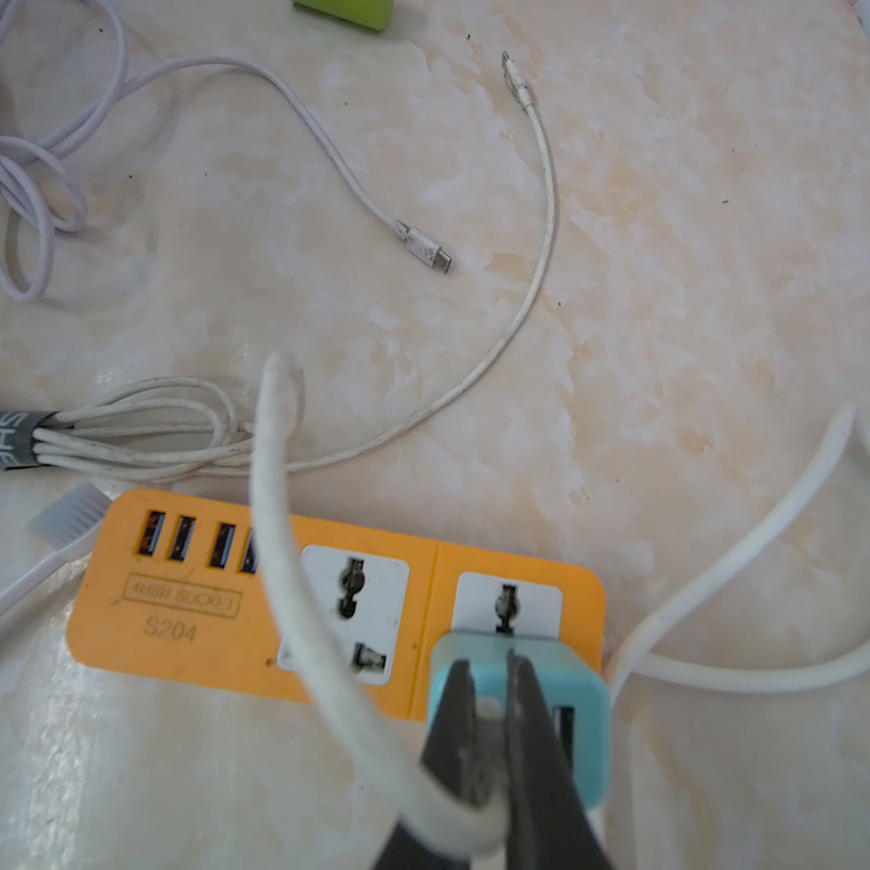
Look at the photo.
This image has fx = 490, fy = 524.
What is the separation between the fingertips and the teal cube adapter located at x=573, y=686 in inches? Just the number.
1.0
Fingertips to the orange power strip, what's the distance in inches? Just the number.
4.0
